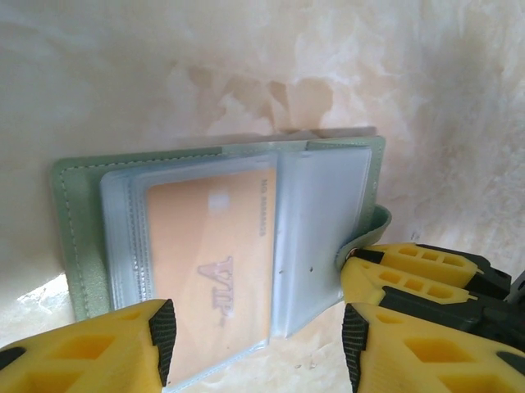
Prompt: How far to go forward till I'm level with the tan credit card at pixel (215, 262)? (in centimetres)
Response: Moving straight along its axis, the tool tip reaches the level of the tan credit card at pixel (215, 262) after 3.5 cm.

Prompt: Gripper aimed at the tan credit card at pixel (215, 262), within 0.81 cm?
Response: No.

